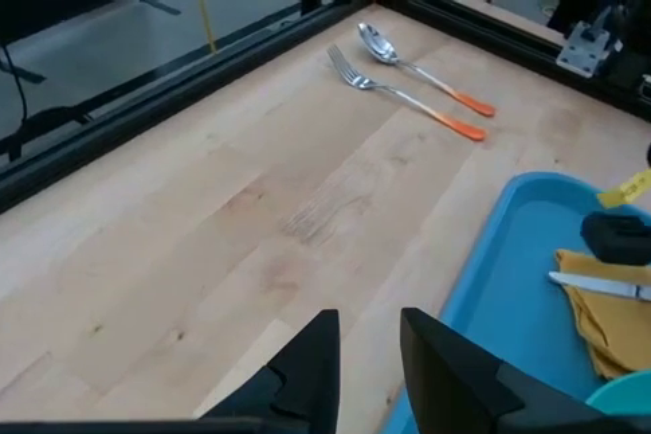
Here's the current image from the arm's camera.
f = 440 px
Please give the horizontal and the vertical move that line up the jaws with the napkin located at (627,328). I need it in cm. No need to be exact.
right: 22 centimetres; down: 12 centimetres
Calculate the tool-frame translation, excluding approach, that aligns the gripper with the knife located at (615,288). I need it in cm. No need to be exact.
right: 23 centimetres; down: 10 centimetres
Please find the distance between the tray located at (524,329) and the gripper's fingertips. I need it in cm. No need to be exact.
26 centimetres
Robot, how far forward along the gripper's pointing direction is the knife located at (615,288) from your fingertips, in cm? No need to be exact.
23 centimetres
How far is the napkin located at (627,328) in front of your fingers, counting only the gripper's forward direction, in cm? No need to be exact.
20 centimetres
